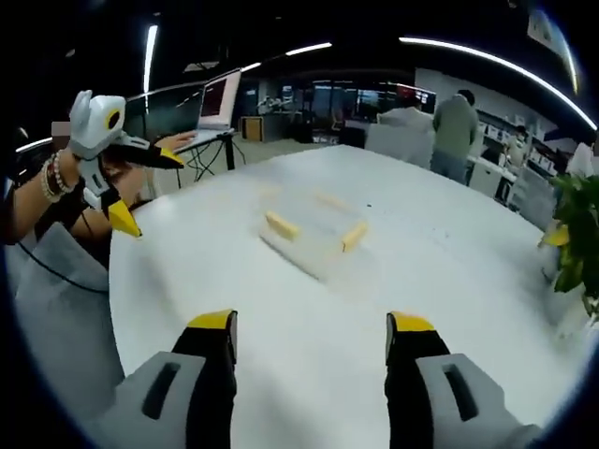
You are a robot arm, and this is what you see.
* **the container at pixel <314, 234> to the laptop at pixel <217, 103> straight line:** 0.69 meters.
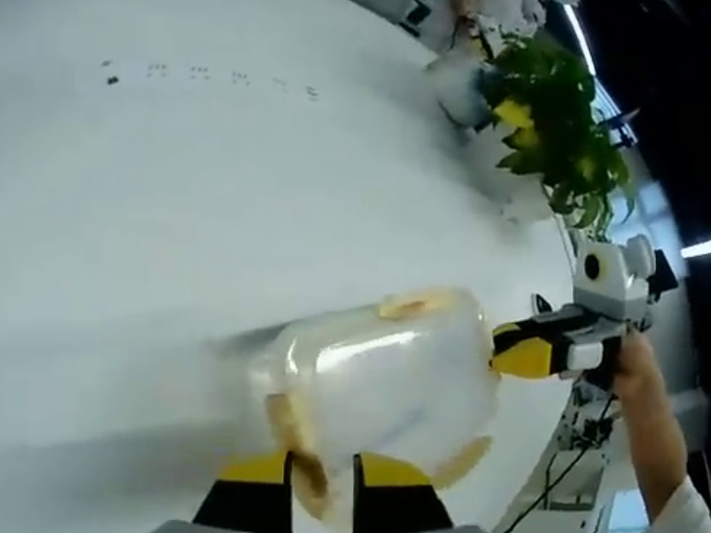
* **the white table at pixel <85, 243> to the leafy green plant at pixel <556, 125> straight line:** 0.56 meters.
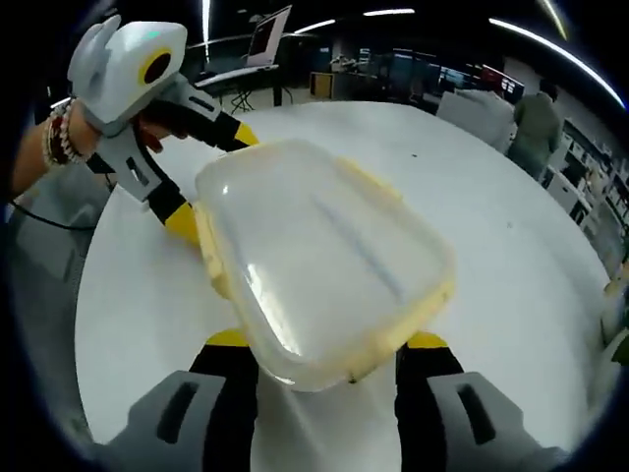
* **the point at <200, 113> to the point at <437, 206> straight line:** 0.29 meters.
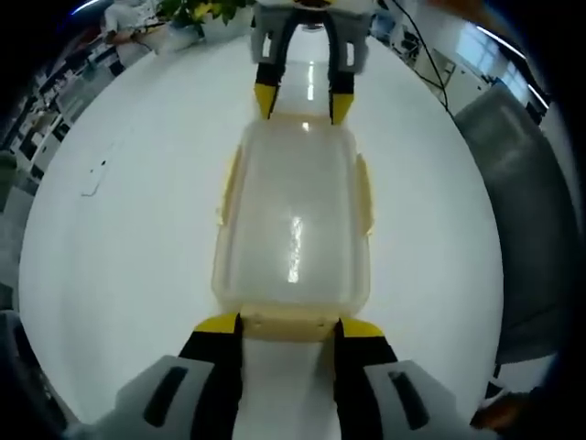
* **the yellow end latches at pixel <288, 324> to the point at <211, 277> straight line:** 0.07 meters.
